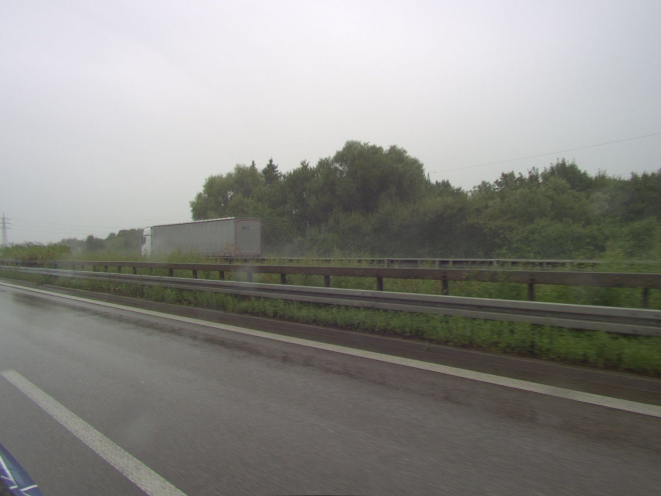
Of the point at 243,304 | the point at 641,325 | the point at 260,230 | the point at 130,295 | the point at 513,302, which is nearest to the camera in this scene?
the point at 641,325

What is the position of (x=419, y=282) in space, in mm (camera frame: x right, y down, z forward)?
(1856, 702, 8668)

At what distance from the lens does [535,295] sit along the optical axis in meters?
6.00

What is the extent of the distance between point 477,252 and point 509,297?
81.2 feet

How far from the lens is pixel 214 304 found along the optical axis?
10421mm

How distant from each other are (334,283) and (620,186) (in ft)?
162

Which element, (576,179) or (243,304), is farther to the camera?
(576,179)

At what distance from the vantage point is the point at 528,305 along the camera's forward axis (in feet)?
18.9

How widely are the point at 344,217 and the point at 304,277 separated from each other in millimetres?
34996

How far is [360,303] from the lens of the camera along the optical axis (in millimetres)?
7527

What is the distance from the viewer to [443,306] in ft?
21.6

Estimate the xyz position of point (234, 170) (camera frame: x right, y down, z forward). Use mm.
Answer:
(-14624, -11324, 61927)

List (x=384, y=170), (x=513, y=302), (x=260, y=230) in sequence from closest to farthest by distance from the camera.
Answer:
(x=513, y=302), (x=260, y=230), (x=384, y=170)

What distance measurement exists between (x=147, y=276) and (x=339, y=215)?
106 feet

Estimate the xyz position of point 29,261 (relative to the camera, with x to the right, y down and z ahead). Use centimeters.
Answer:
(-1703, 76, 2293)

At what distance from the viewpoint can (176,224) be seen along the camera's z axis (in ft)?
122

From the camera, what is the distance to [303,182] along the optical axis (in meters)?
52.4

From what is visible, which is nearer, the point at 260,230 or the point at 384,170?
the point at 260,230

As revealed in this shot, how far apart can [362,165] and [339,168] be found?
489 centimetres

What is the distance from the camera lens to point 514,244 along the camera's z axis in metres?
28.1

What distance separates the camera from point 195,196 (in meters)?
64.4

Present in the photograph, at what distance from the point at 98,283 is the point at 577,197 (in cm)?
3736

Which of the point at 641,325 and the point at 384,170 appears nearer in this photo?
the point at 641,325
